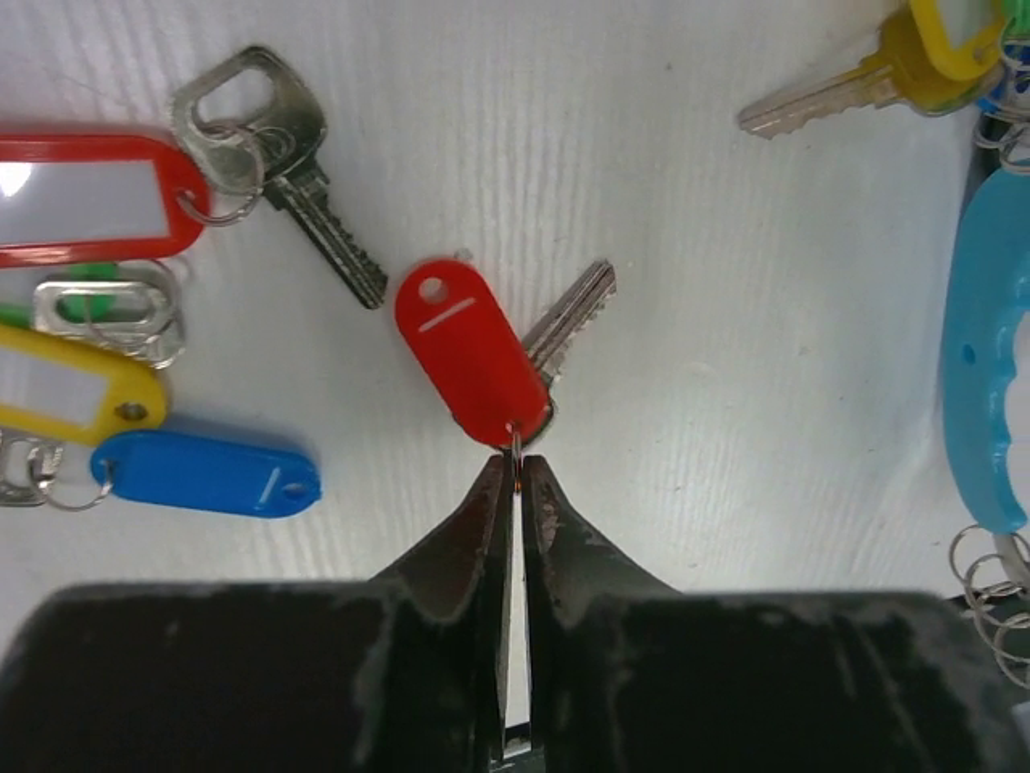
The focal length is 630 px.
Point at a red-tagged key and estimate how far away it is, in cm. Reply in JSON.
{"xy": [453, 322], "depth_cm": 13.9}
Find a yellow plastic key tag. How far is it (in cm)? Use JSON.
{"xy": [66, 390], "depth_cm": 12.2}
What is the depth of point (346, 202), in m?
0.124
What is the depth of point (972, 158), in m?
0.162
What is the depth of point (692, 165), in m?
0.141
